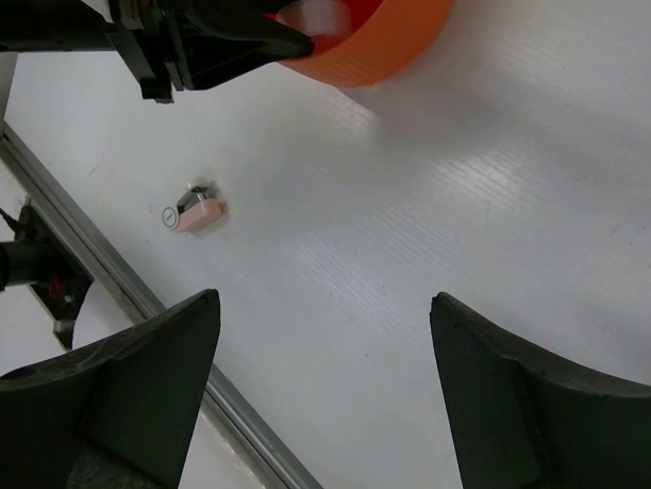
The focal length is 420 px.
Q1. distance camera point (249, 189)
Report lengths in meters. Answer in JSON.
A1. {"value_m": 0.414}

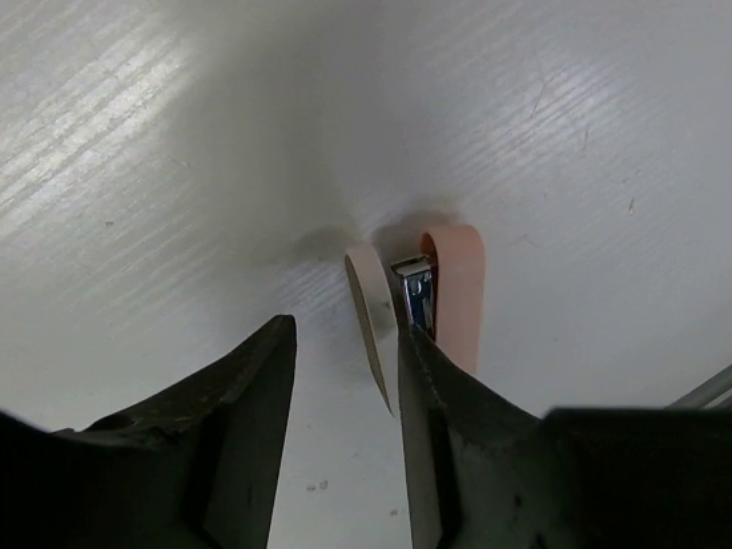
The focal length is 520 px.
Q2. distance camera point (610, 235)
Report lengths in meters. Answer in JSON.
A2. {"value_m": 0.197}

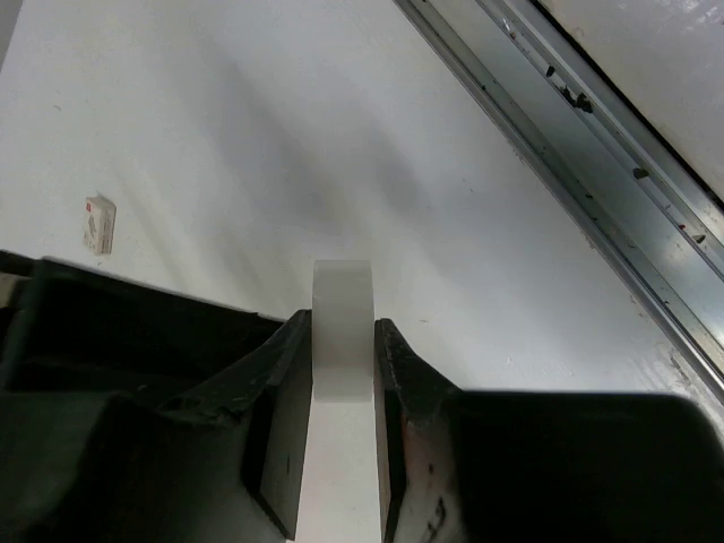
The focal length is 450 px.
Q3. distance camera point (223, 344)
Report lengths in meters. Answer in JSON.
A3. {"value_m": 0.146}

